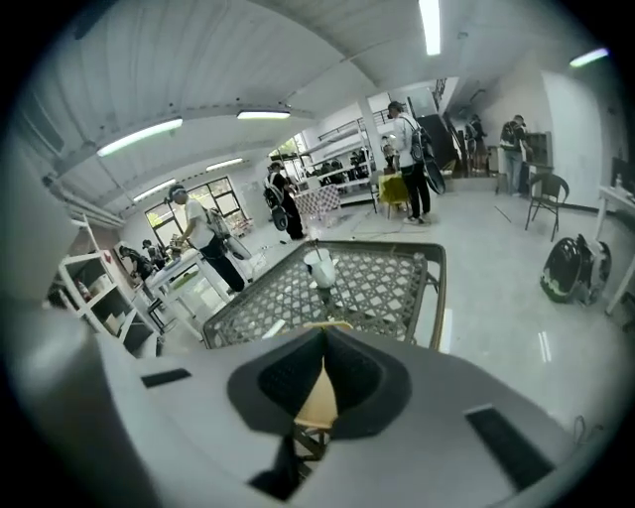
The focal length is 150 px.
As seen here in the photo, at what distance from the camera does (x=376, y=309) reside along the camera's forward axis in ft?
1.057

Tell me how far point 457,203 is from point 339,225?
2309 millimetres

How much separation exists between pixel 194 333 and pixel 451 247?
9.438ft

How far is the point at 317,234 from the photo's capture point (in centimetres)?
288.3

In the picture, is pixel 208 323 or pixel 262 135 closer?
pixel 208 323

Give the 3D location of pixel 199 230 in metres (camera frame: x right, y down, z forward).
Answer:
(-1.318, -0.230, 1.343)

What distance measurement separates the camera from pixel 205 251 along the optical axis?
1.444 meters

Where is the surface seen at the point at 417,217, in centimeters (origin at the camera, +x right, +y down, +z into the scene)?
(141.5, -50.9, 197.7)

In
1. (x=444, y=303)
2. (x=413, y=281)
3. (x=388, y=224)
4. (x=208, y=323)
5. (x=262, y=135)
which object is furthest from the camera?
(x=262, y=135)

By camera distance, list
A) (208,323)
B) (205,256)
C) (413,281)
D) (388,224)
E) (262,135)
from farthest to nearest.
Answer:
(262,135) > (388,224) > (205,256) > (208,323) > (413,281)

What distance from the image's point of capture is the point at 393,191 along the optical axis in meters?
2.160

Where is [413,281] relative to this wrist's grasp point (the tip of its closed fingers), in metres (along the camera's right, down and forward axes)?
(0.244, 0.023, 0.243)

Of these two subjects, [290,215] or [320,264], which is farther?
[290,215]

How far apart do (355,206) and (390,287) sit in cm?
378.7

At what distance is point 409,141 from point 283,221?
233.7 centimetres

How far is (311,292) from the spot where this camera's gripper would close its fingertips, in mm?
352

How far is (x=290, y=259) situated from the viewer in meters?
0.676

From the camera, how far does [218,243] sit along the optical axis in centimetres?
153.5

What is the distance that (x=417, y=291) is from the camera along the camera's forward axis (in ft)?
1.052

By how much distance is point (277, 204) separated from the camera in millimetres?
2519

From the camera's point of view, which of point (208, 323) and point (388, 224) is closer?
point (208, 323)

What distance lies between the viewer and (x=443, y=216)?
1.886 m

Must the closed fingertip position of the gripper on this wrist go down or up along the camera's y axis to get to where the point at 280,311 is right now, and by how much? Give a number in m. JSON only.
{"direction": "down", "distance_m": 0.123}

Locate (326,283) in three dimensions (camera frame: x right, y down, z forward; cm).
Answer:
(1.4, 8.6, 40.4)

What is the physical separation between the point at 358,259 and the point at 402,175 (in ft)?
6.351

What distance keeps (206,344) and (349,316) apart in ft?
1.479

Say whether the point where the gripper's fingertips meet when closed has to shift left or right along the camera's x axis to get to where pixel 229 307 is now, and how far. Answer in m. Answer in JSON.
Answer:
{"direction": "left", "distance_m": 0.334}
